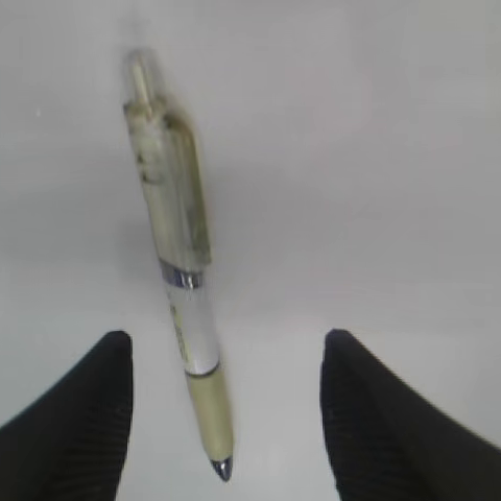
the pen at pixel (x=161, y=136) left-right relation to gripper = left
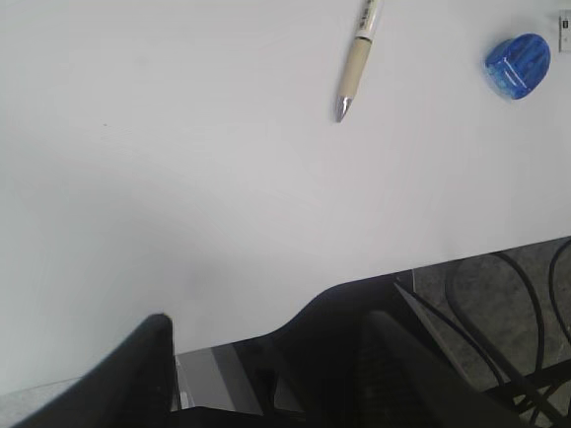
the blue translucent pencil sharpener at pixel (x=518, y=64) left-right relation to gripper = right
